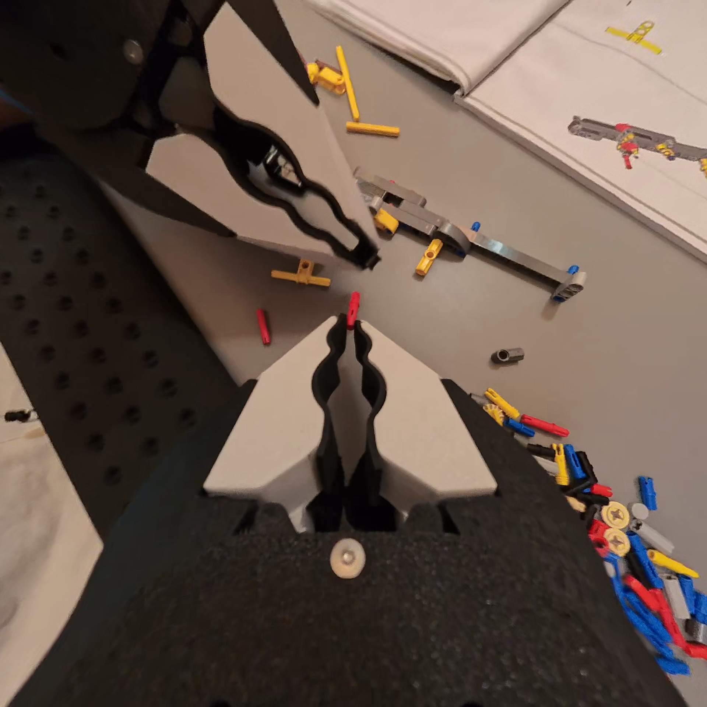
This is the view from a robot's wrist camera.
real distance the spot at pixel [7, 680] to the spot at pixel [393, 1] (mm):
500
real distance the spot at pixel [658, 223] to the spot at pixel [600, 161] (mm):
55
real distance the spot at pixel [12, 591] to the spot at pixel [437, 234] (mm):
310
nearest pick (the spot at pixel [393, 1], the spot at pixel [658, 223]):
spot at pixel [658, 223]
which farther the spot at pixel [600, 161] or the spot at pixel [12, 591]:
spot at pixel [600, 161]
lens-to-spot at pixel [7, 680] distance (mm):
154
which nearer the spot at pixel [165, 44] or the spot at pixel [437, 234]:
spot at pixel [165, 44]
